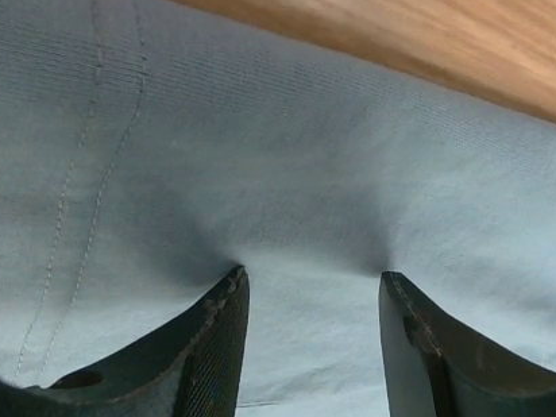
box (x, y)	Not in this picture
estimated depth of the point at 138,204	12.1cm
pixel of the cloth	298,162
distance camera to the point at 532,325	22.1cm
